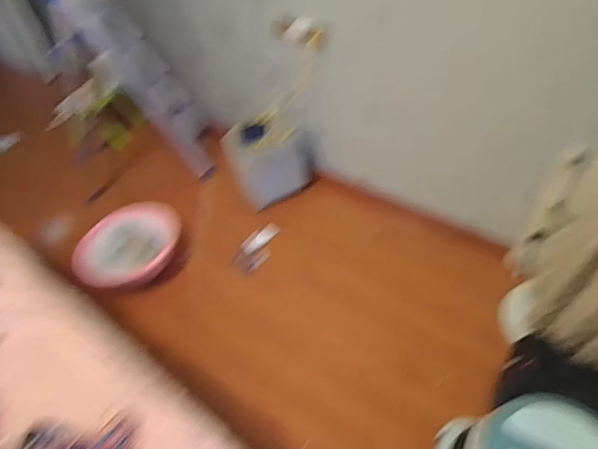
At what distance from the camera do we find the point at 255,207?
2222 millimetres

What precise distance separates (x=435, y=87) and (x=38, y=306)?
5.136ft

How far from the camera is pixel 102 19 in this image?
2100mm

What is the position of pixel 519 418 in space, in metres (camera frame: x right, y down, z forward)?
(0.498, 0.437, 0.934)

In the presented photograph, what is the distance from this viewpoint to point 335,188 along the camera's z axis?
78.22 inches

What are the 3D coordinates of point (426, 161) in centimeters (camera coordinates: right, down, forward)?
(55.0, -27.1, 178.8)

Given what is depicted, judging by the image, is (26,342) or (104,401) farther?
(26,342)

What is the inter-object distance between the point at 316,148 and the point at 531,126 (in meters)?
0.914

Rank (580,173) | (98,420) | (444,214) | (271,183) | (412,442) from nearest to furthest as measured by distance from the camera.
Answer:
(98,420) → (580,173) → (412,442) → (444,214) → (271,183)

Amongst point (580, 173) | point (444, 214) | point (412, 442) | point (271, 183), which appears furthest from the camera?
point (271, 183)

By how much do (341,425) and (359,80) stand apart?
140.2 centimetres

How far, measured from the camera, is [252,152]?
6.659 feet

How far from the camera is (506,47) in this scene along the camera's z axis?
1.459 meters

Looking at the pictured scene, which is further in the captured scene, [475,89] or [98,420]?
[475,89]

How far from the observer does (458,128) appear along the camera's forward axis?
166.7 cm

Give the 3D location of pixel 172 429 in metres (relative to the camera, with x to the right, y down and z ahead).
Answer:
(-0.276, 0.447, 0.907)

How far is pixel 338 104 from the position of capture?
1.873 m

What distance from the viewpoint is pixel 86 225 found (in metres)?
2.448

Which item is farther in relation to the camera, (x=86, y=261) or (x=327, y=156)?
(x=327, y=156)

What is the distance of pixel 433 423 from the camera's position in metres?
1.597

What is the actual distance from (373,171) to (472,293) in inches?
26.92

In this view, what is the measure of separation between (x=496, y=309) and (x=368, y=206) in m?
0.690

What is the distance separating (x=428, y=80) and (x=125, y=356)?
1444 millimetres
